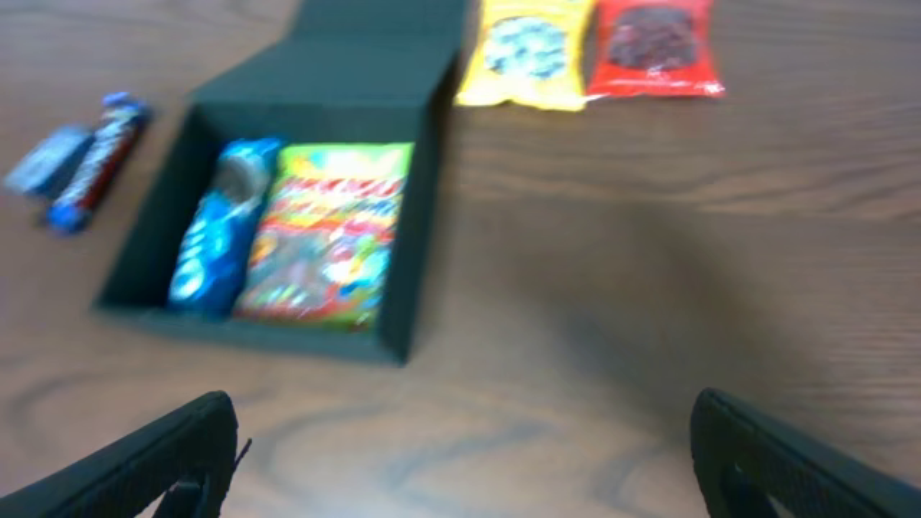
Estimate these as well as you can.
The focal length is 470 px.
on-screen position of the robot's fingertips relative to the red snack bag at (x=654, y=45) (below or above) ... below
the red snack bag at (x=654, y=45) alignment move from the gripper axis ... right by 17.5cm, up by 7.1cm
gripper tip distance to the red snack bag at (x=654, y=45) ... 43.1cm
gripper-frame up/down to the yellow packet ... up by 5.0cm
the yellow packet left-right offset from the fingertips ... right by 5.9cm
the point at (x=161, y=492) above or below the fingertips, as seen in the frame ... below
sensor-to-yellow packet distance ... 42.9cm
